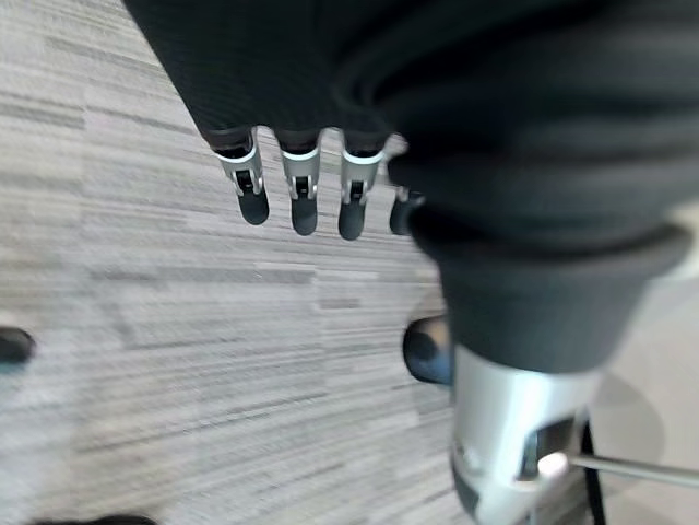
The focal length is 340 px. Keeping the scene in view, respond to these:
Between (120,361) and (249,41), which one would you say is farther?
(120,361)

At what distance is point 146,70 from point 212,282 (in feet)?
1.266

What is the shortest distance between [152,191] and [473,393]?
63.6 centimetres

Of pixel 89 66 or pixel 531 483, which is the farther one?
pixel 89 66

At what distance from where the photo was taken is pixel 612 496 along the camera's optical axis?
121.2 centimetres

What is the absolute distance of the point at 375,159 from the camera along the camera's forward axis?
5.59 inches

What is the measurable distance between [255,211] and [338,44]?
5.42 inches

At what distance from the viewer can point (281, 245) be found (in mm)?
684

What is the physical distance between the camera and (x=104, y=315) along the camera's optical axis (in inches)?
19.88

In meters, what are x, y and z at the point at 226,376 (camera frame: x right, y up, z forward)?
(-0.223, -0.161, 0.586)

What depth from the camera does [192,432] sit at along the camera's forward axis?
21.38 inches

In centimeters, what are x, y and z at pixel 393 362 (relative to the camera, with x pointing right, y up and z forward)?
(8.5, -18.7, 79.8)

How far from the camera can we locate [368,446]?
721 millimetres

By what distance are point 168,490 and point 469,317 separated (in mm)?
616

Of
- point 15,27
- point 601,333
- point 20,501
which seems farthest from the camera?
point 15,27

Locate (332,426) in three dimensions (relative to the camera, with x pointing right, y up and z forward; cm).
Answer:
(-4.9, -28.6, 68.2)

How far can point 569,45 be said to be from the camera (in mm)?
42

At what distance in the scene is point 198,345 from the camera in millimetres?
569

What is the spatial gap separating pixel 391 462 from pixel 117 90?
0.870 meters

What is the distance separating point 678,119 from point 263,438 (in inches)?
26.20

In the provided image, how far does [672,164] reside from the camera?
47 millimetres

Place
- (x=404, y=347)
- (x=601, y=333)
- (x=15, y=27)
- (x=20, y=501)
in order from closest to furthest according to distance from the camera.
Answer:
(x=601, y=333), (x=20, y=501), (x=15, y=27), (x=404, y=347)

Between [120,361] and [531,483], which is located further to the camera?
[120,361]
